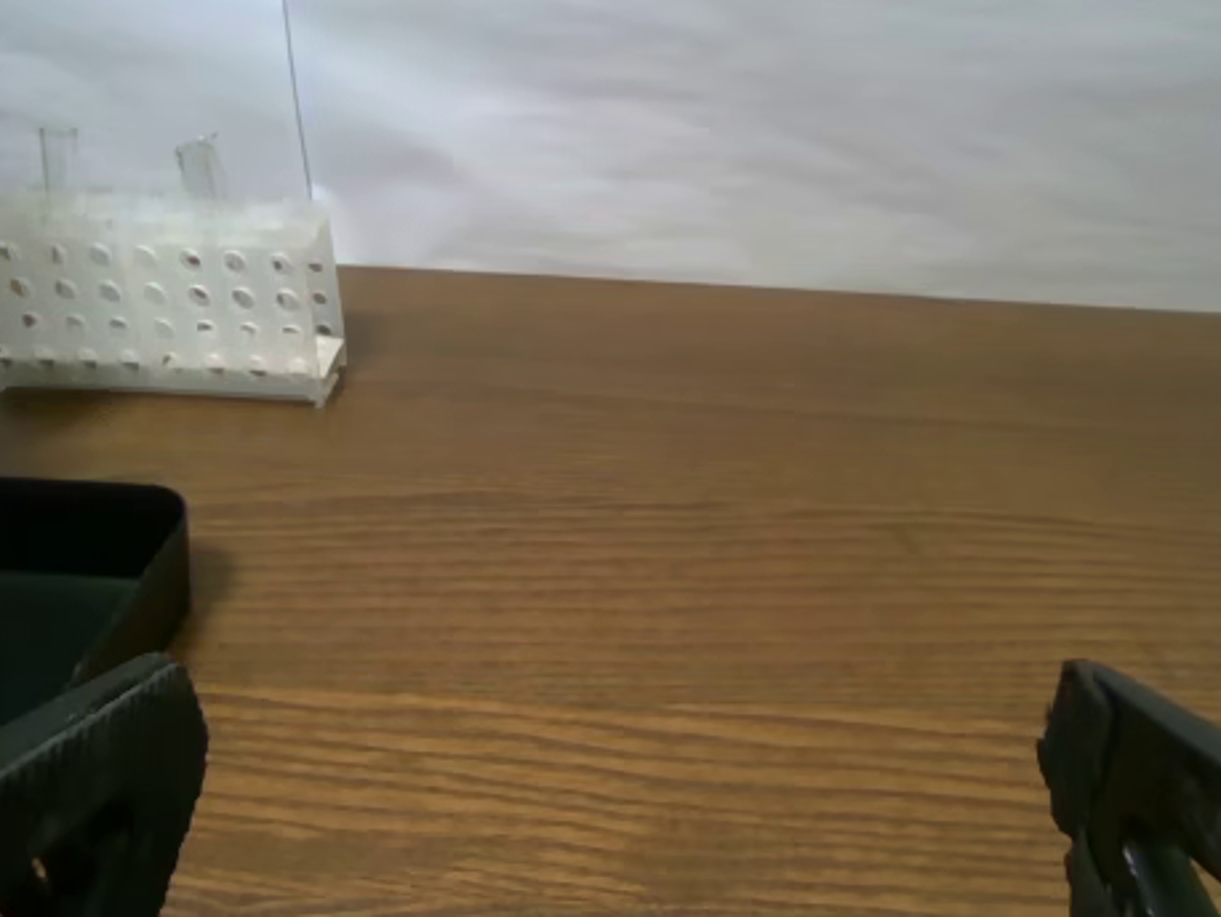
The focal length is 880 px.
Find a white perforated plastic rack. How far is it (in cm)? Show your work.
Position in the image: (139, 291)
Edge pixels: (144, 391), (152, 199)
Span in the image = sqrt((152 - 144)**2 + (391 - 199)**2) = 192 px
True span ~ 9.9 cm
Depth = focal length * true span / span in the image = 880 * 9.9 / 192 = 45.4 cm
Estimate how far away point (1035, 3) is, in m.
0.518
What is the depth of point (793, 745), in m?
0.299
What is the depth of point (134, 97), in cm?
56.1
